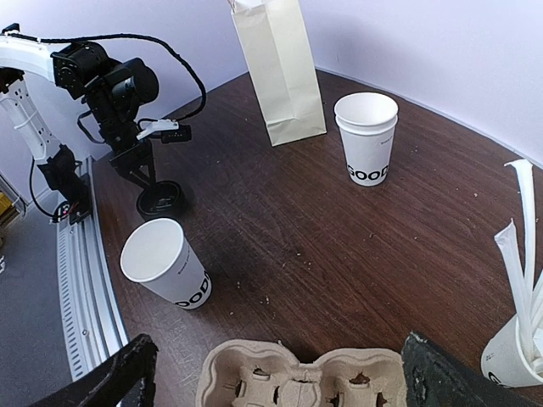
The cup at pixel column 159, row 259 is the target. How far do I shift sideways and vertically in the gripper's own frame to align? 0.130 metres to the left and 0.089 metres down
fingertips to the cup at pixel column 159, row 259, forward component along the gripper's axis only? 0.181 metres
